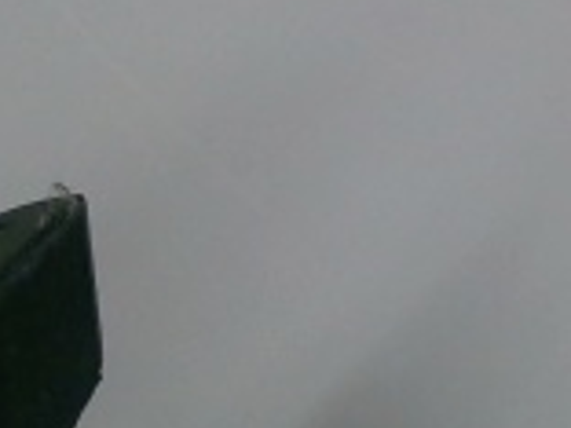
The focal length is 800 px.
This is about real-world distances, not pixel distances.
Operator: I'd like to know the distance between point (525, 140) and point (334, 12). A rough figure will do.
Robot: 66mm.
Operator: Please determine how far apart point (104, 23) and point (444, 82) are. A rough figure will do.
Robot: 96mm.
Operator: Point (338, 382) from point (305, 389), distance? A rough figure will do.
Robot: 7mm.
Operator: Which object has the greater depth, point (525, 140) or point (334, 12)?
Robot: Point (334, 12).
